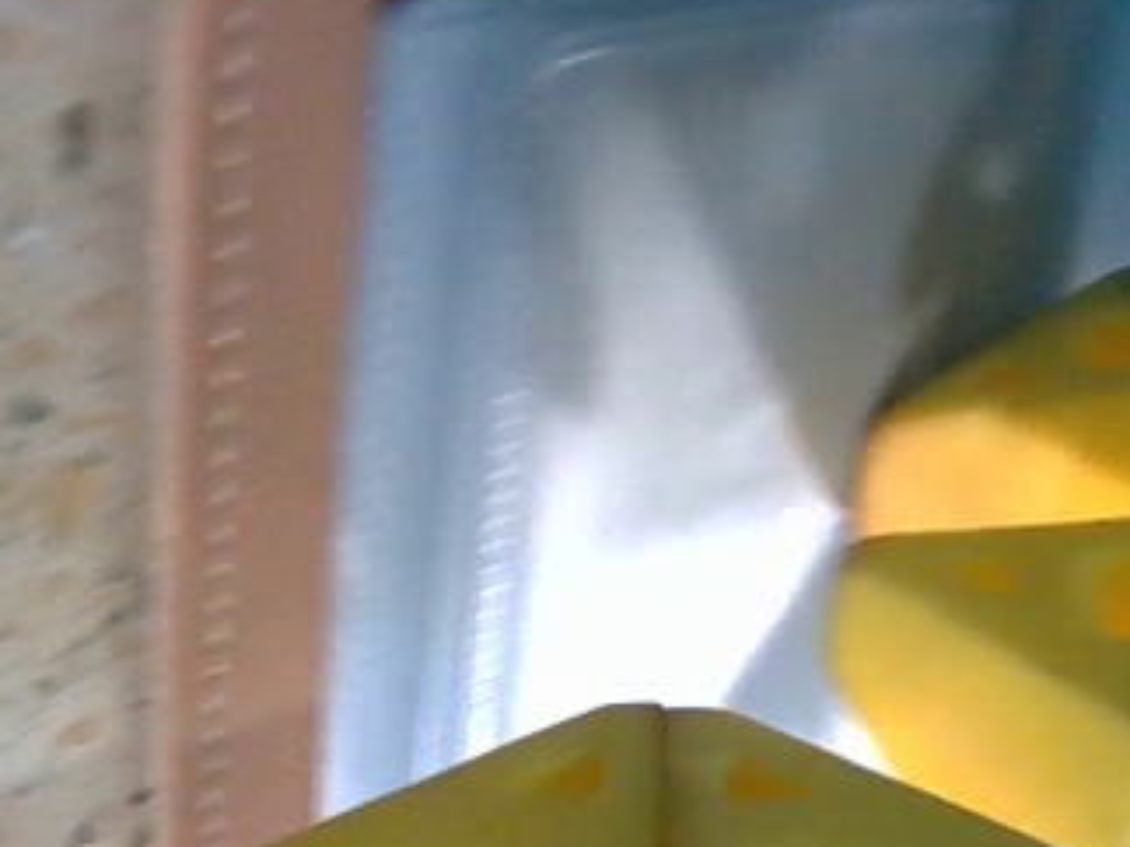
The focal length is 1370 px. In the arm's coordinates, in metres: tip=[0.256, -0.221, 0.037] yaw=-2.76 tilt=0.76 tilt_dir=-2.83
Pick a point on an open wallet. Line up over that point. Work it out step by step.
Open wallet: pixel (278, 495)
Where the gripper would land: (456, 602)
Offset right in the picture ≈ -0.011 m
Offset up in the picture ≈ 0.014 m
Picture right, in the arm's axes = (cos(yaw), sin(yaw)) = (cos(-2.76), sin(-2.76)) = (-0.928, -0.372)
Picture up, in the arm's axes = (-sin(yaw), cos(yaw)) = (0.372, -0.928)
Move = offset right * picture right + offset up * picture up = -0.011 * (-0.928, -0.372) + 0.014 * (0.372, -0.928) = (0.015, -0.009) m
New position = tip + move = (0.256, -0.221) + (0.015, -0.009) = (0.271, -0.230) m
Length of the move = sqrt(0.015^2 + (-0.009)^2) = 0.017 m
Lined up before the move (within 0.02 m)? 0.017 < 0.02, so yes
